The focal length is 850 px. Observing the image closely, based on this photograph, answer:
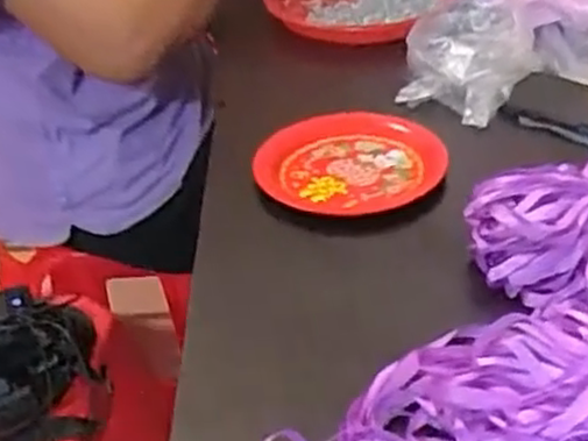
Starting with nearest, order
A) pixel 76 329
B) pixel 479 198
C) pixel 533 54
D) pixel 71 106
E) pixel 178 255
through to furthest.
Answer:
1. pixel 479 198
2. pixel 533 54
3. pixel 76 329
4. pixel 71 106
5. pixel 178 255

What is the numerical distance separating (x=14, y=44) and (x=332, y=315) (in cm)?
57.1

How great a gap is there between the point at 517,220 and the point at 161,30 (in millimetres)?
610

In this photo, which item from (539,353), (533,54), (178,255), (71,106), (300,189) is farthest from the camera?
(178,255)

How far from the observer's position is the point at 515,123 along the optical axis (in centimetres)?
83.9

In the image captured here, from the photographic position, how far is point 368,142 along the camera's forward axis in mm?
818

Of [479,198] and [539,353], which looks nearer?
[539,353]

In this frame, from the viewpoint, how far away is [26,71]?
1099 mm

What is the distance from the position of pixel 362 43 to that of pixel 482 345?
1.914 feet

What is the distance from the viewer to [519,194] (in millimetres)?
626

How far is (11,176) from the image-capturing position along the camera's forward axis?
3.836 feet

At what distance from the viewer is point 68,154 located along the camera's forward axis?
1.151 m

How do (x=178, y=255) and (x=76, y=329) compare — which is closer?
(x=76, y=329)

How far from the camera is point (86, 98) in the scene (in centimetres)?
110.4

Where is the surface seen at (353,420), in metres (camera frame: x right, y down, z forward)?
(0.035, 0.119, 0.501)

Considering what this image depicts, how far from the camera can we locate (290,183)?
2.532 feet

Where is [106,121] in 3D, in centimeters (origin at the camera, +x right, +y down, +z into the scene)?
(-23.4, -12.4, 112.4)

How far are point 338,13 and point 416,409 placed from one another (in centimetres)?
72.2

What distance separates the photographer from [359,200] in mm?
748

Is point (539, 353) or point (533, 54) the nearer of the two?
point (539, 353)

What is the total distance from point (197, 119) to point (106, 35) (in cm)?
14.4

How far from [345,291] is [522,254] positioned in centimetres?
18.7

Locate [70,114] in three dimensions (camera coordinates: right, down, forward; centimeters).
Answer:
(-27.7, -13.2, 112.1)
